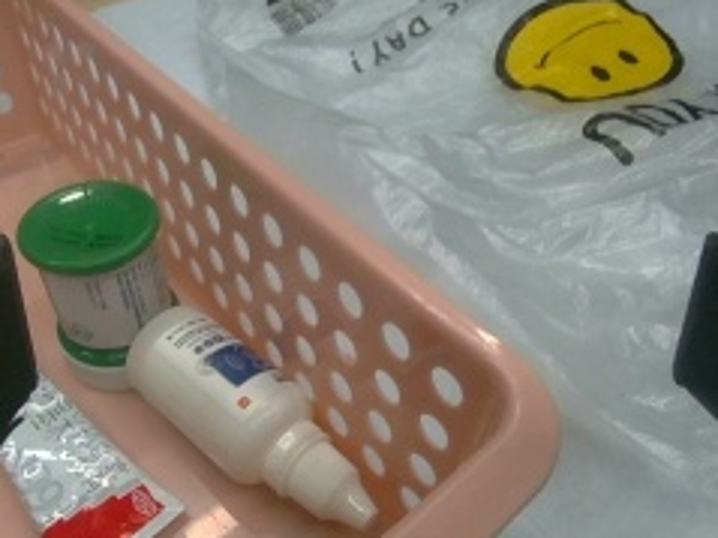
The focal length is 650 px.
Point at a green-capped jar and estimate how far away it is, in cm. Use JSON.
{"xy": [94, 278], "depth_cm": 17.7}
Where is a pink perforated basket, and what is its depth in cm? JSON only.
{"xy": [392, 374], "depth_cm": 14.5}
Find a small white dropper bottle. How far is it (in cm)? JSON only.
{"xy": [241, 404], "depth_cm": 17.1}
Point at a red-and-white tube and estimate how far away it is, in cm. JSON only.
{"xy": [82, 482], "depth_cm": 17.9}
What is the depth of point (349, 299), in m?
0.146
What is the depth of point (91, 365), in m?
0.201
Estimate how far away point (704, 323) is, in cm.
7.8
